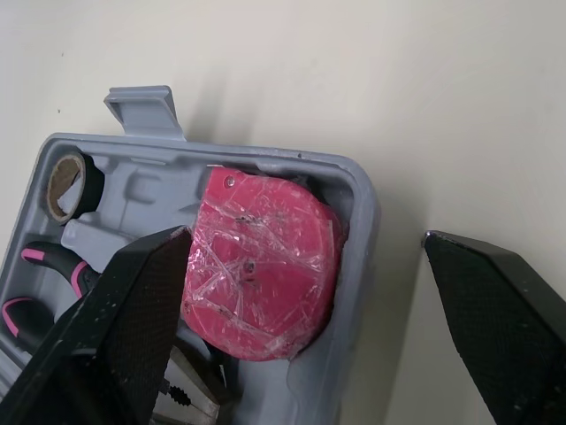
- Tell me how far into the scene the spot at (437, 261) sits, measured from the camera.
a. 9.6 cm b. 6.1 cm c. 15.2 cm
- a
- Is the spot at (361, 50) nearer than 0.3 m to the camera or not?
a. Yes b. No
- a
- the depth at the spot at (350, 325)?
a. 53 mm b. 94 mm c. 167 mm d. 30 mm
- b
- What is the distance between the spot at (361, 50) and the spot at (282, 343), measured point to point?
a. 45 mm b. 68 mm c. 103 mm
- c
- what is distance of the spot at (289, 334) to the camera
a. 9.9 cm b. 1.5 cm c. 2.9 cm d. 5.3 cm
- a
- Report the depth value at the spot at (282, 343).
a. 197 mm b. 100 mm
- b
